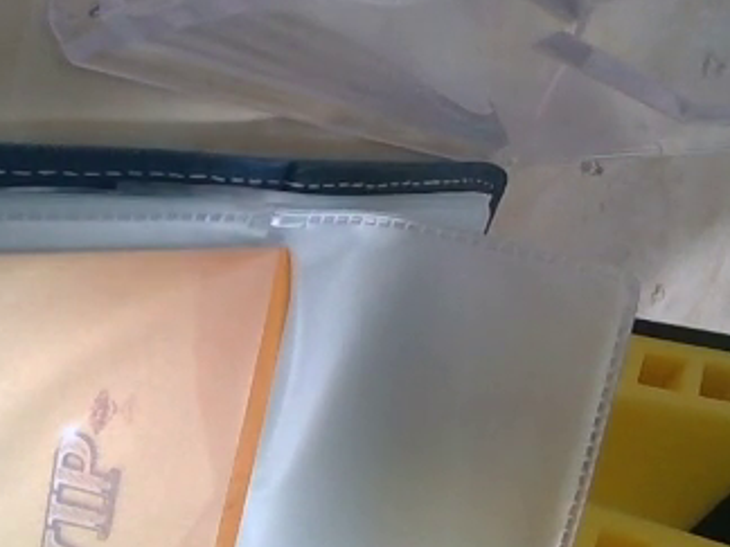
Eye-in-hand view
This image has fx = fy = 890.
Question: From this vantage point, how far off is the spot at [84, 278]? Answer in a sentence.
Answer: In camera coordinates, the spot at [84, 278] has a depth of 96 mm.

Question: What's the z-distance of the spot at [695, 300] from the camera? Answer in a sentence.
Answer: From the lens, the spot at [695, 300] is about 303 mm away.

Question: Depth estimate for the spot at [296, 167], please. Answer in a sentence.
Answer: The distance from the camera to the spot at [296, 167] comes out to 128 mm.

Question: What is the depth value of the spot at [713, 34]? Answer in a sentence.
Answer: Along the camera's viewing axis, the spot at [713, 34] is 228 mm out.

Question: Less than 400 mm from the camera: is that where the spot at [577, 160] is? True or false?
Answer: True.

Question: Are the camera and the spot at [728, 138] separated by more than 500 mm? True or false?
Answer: False.

